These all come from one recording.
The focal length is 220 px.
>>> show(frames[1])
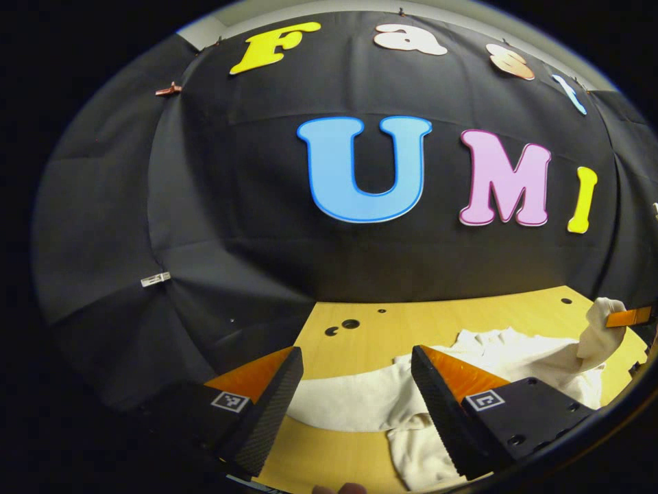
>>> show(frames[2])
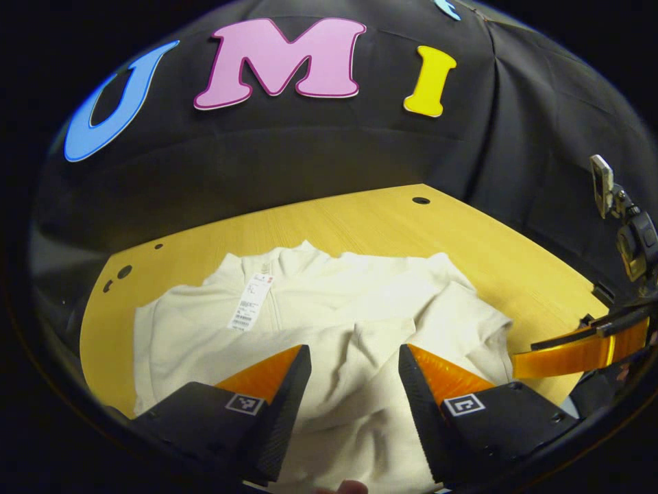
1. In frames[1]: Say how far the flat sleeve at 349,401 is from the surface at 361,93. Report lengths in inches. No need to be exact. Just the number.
31
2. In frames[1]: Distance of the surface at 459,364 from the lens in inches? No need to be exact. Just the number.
4
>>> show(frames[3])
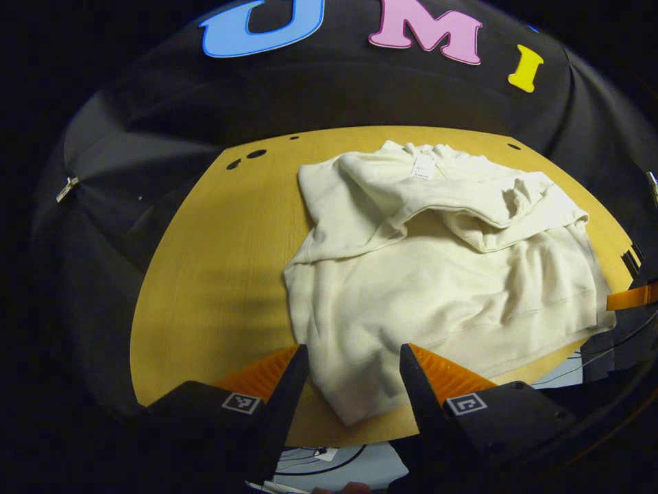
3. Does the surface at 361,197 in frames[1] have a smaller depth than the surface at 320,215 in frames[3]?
no
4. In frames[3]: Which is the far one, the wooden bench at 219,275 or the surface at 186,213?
surface at 186,213
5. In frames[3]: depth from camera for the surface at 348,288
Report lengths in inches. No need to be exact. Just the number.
8
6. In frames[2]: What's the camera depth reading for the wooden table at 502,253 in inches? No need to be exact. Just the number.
14
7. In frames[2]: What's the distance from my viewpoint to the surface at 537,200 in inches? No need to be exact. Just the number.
20
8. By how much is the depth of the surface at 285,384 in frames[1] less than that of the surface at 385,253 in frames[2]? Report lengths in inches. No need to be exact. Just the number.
12
